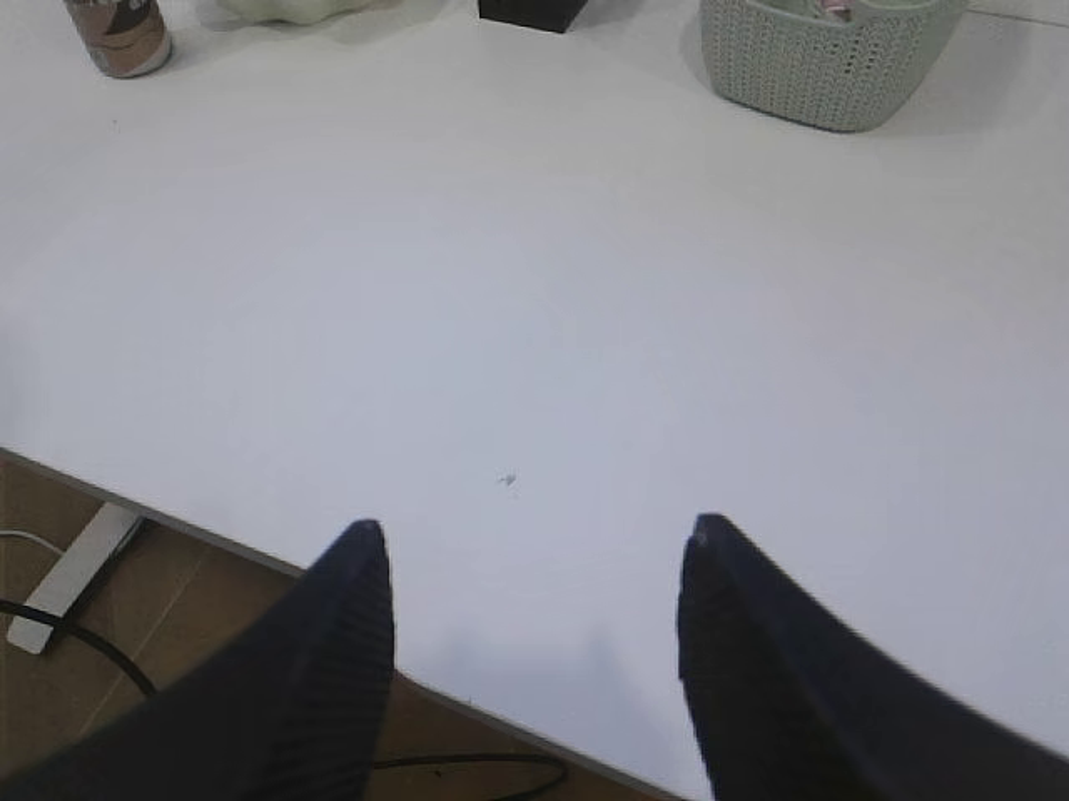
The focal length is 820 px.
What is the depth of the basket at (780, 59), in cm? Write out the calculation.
True size: about 13.4 cm
Edges: (707, 65), (931, 65)
Size in the image = 931 - 707 = 224 px
Distance from the camera = focal length * true size / size in the image = 820 * 13.4 / 224 = 49.1 cm
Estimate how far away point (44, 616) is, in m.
1.11
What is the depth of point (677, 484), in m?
0.37
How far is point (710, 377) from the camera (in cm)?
40.9
